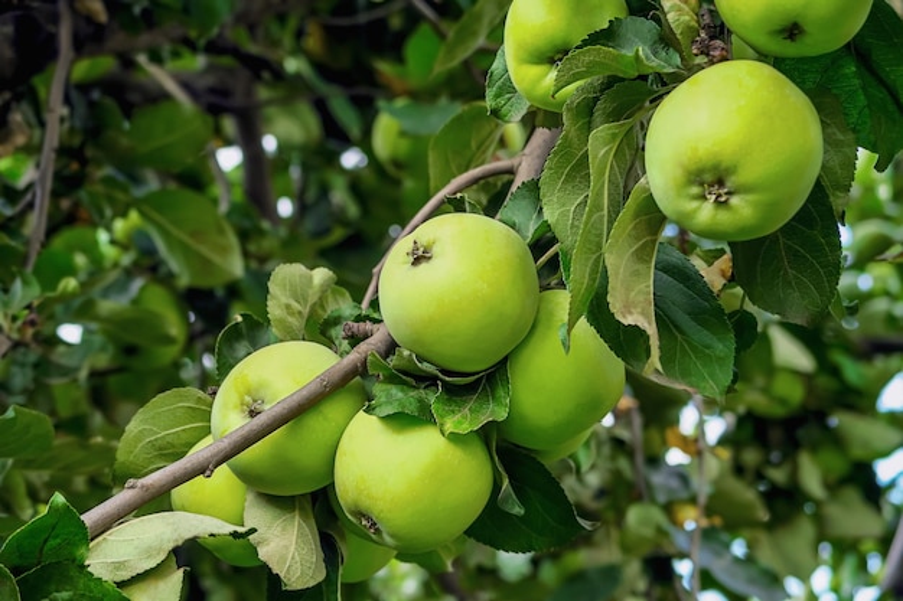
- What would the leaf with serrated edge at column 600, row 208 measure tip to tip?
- 88 mm
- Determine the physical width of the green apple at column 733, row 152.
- 72 mm
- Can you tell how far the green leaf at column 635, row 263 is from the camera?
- 716 mm
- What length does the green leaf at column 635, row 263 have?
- 75 mm
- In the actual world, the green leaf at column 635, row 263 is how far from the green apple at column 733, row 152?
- 73 mm
